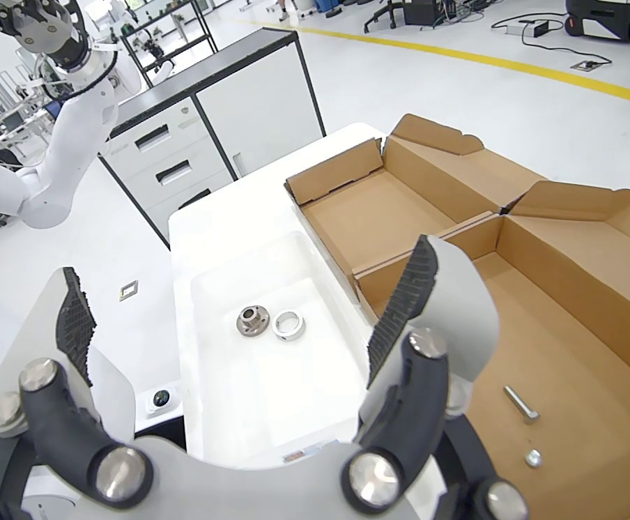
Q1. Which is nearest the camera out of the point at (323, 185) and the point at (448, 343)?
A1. When the point at (323, 185) and the point at (448, 343) are compared by distance to the camera, the closer is the point at (448, 343).

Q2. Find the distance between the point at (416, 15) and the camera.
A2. Relative to the camera, the point at (416, 15) sits at a depth of 130.0 inches.

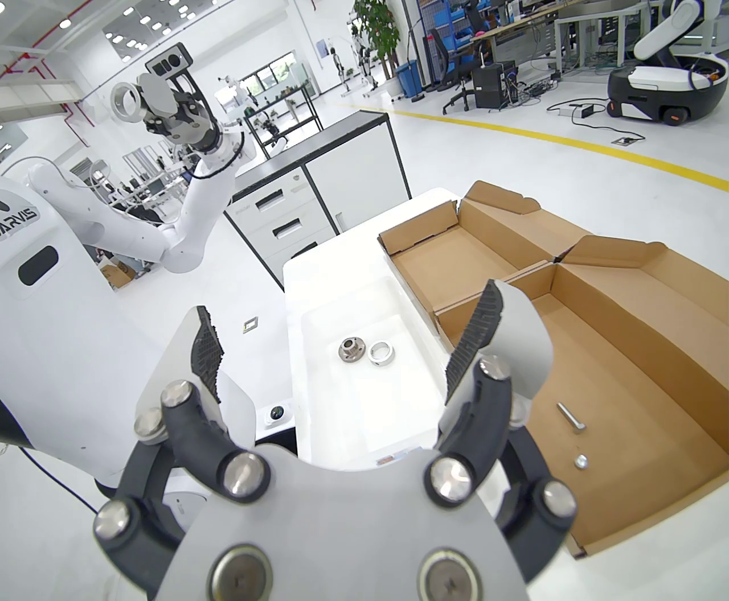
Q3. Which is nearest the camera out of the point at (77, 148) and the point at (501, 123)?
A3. When the point at (77, 148) and the point at (501, 123) are compared by distance to the camera, the closer is the point at (501, 123).

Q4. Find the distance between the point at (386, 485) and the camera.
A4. Relative to the camera, the point at (386, 485) sits at a depth of 2.2 inches.

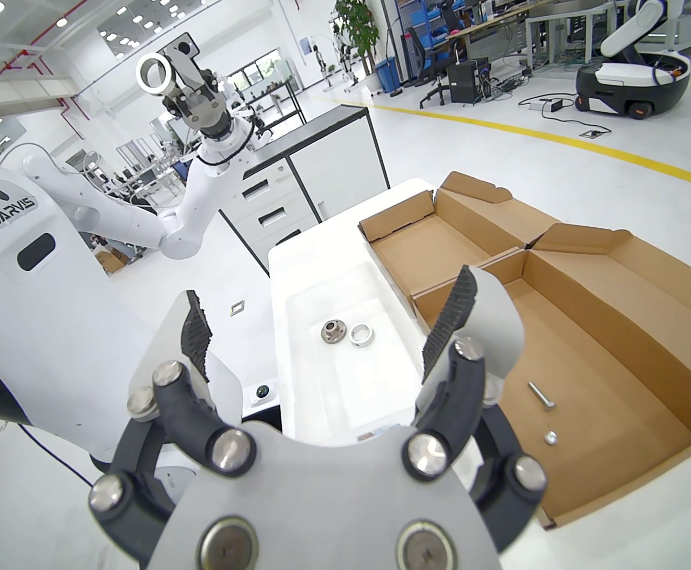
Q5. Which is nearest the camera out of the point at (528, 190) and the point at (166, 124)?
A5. When the point at (528, 190) and the point at (166, 124) are compared by distance to the camera, the closer is the point at (528, 190).

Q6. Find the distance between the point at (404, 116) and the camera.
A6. Relative to the camera, the point at (404, 116) sits at a depth of 144.1 inches.

